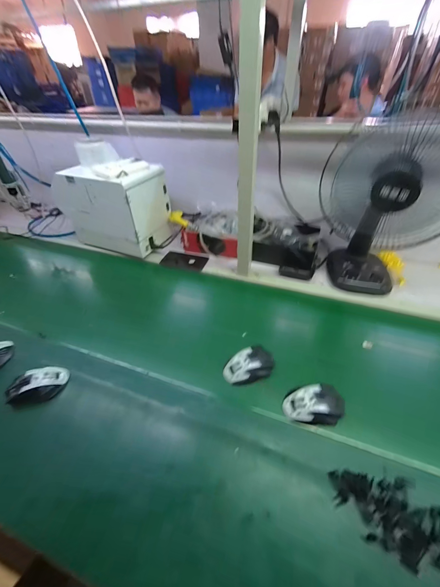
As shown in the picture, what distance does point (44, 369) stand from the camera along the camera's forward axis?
55.0cm

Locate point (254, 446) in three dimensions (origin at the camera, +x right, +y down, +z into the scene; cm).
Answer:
(6.4, 28.1, 45.4)

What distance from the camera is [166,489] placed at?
0.409m

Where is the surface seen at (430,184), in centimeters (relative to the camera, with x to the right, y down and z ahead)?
(51.0, -26.5, 60.1)

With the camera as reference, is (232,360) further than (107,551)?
Yes

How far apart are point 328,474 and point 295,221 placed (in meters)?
0.755

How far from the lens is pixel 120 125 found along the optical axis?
815mm

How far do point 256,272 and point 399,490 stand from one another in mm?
597

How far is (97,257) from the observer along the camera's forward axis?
103.2 centimetres

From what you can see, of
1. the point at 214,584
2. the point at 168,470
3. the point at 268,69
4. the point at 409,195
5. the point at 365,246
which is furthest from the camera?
the point at 268,69

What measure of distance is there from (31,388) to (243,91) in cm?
74.8

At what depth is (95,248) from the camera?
101.1 cm

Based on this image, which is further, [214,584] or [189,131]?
[189,131]

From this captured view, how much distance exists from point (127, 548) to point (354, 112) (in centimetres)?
157.9

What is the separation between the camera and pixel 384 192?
0.559 m

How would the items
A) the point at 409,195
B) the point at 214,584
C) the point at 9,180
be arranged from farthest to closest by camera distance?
the point at 9,180 → the point at 409,195 → the point at 214,584

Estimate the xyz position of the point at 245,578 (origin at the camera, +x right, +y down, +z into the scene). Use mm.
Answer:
(36, 397, 345)

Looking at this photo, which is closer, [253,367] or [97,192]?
[253,367]

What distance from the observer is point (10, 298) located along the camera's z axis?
4.281ft

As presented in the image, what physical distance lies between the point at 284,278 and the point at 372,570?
2.127 ft

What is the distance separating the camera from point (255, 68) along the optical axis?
475 mm

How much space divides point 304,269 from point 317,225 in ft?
0.618

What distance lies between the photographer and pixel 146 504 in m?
0.393
